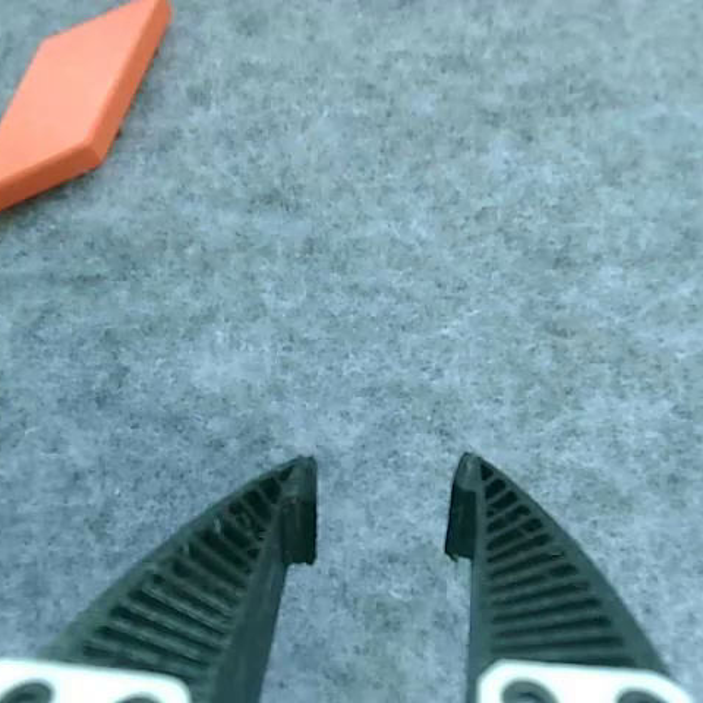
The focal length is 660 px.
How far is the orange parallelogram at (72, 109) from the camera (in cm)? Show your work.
Real span: about 2.8 cm
Edges: (20, 83), (117, 132)
Span in pixels = sqrt((117 - 20)^2 + (132 - 83)^2) = 109 px
Depth = focal length * real span / span in pixels = 660 * 2.8 / 109 = 17.0 cm
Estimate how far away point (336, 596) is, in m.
0.14
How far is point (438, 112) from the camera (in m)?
0.17
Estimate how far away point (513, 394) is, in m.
0.15
